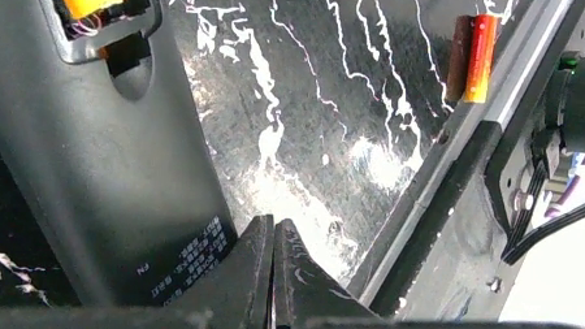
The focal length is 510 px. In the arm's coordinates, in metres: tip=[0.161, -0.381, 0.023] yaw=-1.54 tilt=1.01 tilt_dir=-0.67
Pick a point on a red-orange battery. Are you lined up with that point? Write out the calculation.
Red-orange battery: pixel (485, 30)
Going straight down, the gripper lands at: (238, 220)
Offset right in the image ≈ 0.153 m
Offset up in the image ≈ 0.069 m
Image right, in the arm's axes = (cos(yaw), sin(yaw)) = (cos(-1.54), sin(-1.54)) = (0.031, -1.000)
Image up, in the arm's axes = (-sin(yaw), cos(yaw)) = (1.000, 0.031)
Move = offset right × image right + offset up × image up = 0.153 × (0.031, -1.000) + 0.069 × (1.000, 0.031) = (0.074, -0.151) m
Goal = tip + move = (0.161, -0.381) + (0.074, -0.151) = (0.235, -0.532) m
Length of the move = √(0.074² + (-0.151)²) = 0.168 m
Lined up (within 0.02 m)? 0.168 ≥ 0.02, so no
